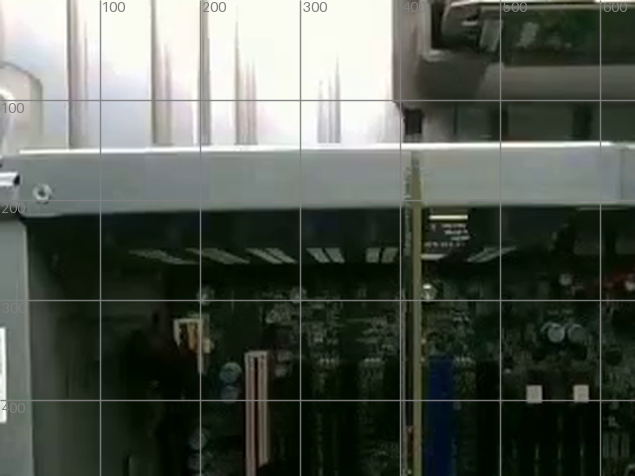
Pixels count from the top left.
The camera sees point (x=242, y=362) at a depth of 357 mm.
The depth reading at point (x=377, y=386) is 353 mm.
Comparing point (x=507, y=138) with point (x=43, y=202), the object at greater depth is point (x=507, y=138).
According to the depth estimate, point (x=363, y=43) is 385 mm from the camera.
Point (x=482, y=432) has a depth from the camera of 345 mm.
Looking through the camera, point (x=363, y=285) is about 358 mm away.
